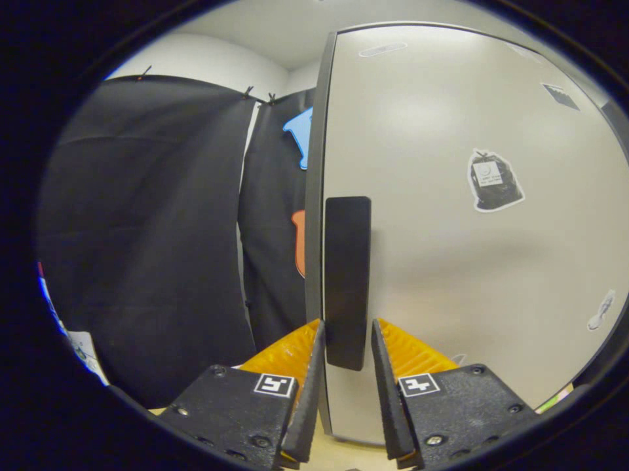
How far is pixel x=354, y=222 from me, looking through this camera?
about 5.2 inches
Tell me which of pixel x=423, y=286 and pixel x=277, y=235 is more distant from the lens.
pixel x=277, y=235
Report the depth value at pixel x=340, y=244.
about 5.4 inches
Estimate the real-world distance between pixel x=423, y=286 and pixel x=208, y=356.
about 35.9 inches
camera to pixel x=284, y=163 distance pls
about 33.3 inches
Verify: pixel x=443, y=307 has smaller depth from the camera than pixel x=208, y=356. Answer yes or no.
yes
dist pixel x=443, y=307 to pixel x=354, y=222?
about 4.0 inches
